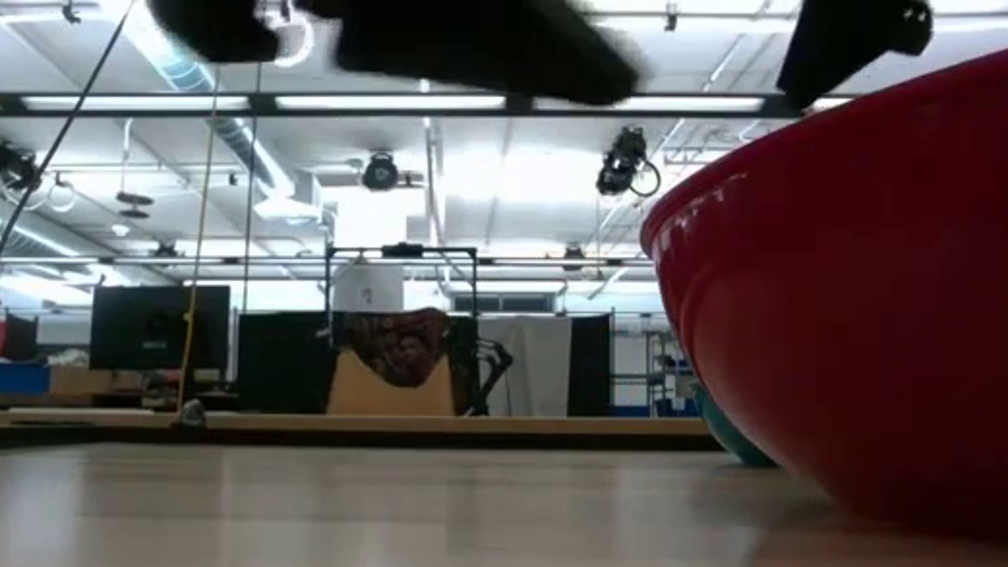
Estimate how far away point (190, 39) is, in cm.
14.7
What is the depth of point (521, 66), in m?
0.178
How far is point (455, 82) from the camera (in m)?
0.184
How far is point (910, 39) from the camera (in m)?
0.406
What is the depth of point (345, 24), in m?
0.170
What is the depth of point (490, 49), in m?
0.178
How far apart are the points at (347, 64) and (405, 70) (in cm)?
1.7
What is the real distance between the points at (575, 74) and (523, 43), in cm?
1.7
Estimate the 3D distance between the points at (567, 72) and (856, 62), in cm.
31.7
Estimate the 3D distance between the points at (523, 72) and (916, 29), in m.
0.375
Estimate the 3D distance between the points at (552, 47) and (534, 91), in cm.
1.2
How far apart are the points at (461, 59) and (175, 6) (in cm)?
7.6
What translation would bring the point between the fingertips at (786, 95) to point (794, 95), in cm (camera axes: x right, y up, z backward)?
1.0, 0.4, -1.0
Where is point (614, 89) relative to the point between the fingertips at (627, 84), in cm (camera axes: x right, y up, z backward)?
-0.8, -0.8, 1.5
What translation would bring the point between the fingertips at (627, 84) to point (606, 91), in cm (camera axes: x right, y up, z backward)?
-1.0, -0.8, 1.4
